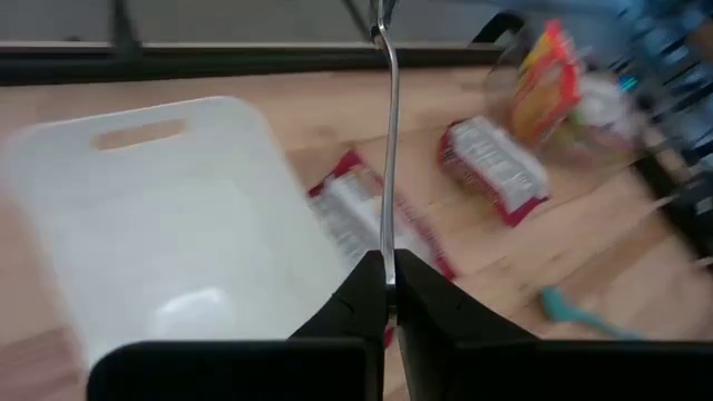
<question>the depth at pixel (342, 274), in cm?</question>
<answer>30.9 centimetres.</answer>
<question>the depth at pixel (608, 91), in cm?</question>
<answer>48.7 centimetres.</answer>
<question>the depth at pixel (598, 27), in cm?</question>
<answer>324.1 centimetres.</answer>
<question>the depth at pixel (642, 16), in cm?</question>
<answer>322.4 centimetres.</answer>
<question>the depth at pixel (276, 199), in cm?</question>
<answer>31.8 centimetres.</answer>
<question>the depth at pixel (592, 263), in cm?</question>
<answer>45.5 centimetres.</answer>
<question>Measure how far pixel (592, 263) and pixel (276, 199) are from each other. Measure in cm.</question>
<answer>40.2 centimetres.</answer>
